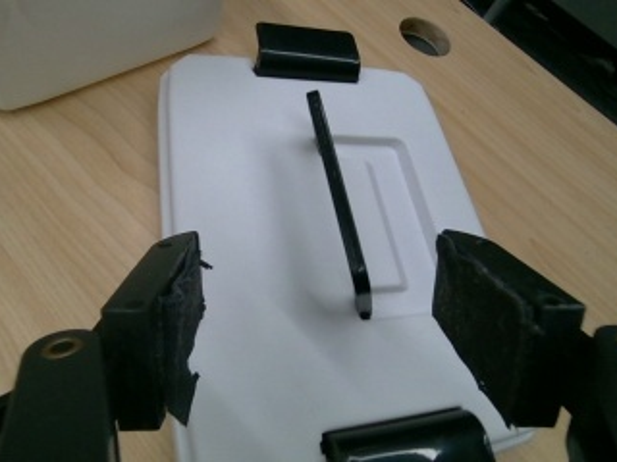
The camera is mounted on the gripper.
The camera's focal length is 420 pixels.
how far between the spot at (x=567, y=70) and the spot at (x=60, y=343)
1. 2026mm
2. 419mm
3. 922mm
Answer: 1.
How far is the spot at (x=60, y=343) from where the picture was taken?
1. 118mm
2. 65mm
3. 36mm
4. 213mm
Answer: 2.
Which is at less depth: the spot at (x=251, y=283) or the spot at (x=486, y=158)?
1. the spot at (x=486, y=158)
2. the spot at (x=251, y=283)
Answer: 2.
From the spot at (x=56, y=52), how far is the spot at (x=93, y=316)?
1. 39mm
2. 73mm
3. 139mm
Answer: 3.
